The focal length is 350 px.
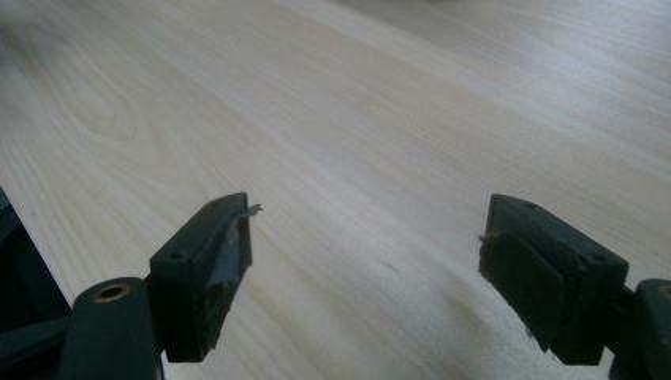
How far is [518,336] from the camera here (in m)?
0.113

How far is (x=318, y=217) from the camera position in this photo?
145 millimetres

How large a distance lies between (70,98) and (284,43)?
134mm

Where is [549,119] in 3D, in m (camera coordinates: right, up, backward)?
(0.098, 0.032, -0.156)

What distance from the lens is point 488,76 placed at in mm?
174

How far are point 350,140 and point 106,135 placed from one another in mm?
135

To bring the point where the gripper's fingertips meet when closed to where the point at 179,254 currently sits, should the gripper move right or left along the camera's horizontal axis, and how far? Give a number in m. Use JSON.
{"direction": "left", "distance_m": 0.039}

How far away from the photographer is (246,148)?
170 millimetres

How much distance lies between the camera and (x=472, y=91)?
171 millimetres

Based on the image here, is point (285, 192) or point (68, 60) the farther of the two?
point (68, 60)

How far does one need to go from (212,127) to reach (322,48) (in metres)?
0.079

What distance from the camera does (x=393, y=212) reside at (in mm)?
142

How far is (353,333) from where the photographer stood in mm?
120

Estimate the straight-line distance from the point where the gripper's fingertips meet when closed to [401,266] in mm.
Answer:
33

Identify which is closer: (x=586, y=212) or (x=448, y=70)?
(x=586, y=212)

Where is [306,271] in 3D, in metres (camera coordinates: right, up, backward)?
(-0.011, -0.032, -0.134)

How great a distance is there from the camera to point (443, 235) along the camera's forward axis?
0.442 feet

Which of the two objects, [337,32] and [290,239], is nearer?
[290,239]

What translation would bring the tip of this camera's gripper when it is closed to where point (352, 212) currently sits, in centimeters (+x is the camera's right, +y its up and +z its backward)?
(-0.2, -0.3, -3.2)

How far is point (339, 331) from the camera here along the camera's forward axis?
121 mm

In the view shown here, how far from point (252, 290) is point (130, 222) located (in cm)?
7.0

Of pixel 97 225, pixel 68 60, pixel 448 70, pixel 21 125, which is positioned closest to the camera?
pixel 97 225

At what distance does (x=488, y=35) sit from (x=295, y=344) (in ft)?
0.606

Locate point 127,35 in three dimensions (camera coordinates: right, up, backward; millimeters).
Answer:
(-143, 106, -235)

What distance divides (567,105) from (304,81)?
130 millimetres

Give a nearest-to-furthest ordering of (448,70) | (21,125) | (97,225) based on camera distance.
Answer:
(97,225), (448,70), (21,125)

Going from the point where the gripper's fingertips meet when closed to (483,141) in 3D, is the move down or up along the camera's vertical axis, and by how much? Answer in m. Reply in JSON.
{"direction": "up", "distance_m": 0.028}
